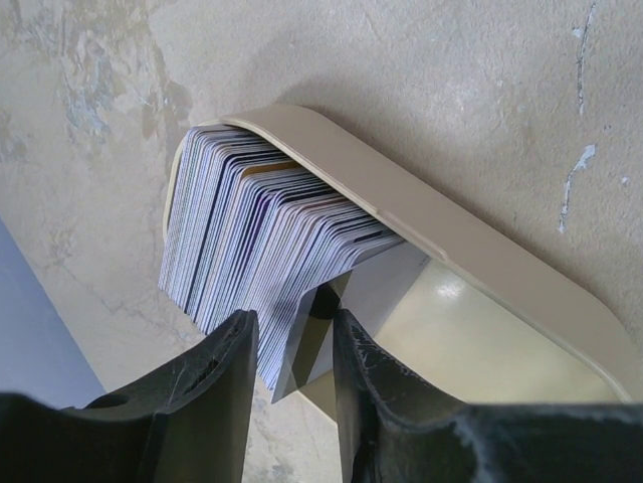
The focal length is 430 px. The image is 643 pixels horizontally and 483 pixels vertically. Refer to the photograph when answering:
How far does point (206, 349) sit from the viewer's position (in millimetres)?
101

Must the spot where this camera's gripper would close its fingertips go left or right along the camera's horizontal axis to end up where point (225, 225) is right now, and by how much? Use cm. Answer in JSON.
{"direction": "left", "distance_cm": 2.3}

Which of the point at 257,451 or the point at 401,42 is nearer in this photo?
the point at 401,42

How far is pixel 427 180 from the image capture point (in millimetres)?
165

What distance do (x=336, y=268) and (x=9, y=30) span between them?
0.283m

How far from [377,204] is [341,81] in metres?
0.064

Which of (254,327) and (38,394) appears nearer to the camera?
(254,327)

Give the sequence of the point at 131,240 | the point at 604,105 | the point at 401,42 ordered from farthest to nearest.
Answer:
the point at 131,240, the point at 401,42, the point at 604,105

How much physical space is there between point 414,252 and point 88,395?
45.4 cm

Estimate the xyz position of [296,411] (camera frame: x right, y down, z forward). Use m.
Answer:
(-0.016, 0.108, 0.274)

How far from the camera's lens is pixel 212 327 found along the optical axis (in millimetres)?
174

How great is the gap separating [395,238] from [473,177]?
1.70 inches

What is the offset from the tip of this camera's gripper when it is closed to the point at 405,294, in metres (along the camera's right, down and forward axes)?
(0.045, -0.004, 0.039)

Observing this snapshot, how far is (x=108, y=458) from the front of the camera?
46 mm

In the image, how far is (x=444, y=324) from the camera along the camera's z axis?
0.185 metres

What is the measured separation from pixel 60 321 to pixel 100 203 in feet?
0.724

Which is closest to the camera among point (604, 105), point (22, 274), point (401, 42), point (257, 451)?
point (604, 105)

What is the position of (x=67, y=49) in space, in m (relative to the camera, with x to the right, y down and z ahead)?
(-0.147, -0.111, 0.247)

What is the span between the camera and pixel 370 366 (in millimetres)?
92

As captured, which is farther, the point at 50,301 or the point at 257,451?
the point at 50,301

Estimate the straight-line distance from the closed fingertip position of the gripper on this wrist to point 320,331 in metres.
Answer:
0.014

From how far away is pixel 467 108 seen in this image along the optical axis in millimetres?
147

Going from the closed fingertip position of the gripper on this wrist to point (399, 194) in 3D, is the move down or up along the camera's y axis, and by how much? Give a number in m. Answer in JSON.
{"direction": "up", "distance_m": 0.041}

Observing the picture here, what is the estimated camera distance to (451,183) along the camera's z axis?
16.1cm

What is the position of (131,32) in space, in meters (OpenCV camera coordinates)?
(-0.096, -0.105, 0.215)

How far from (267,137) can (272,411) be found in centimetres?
21.1

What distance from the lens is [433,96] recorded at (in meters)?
0.151
